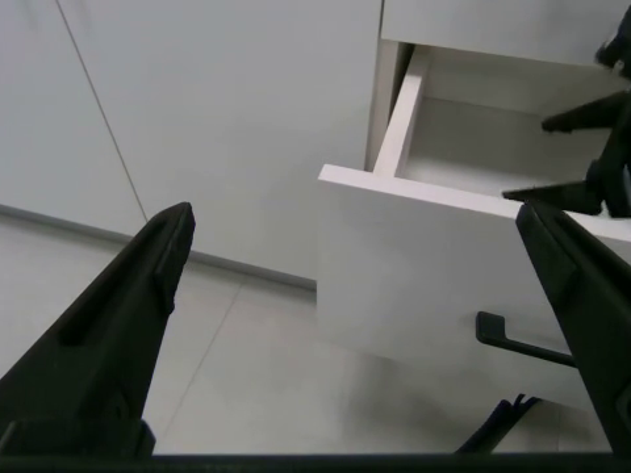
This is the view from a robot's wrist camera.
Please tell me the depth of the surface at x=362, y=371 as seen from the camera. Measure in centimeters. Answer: 75.8 cm
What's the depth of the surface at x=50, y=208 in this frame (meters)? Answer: 0.865 m
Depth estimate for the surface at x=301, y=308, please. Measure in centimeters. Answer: 83.3 cm
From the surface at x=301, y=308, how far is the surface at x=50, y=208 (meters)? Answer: 0.540 m
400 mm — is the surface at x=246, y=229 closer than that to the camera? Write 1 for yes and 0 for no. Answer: 0
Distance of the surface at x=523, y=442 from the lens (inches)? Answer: 26.6 in
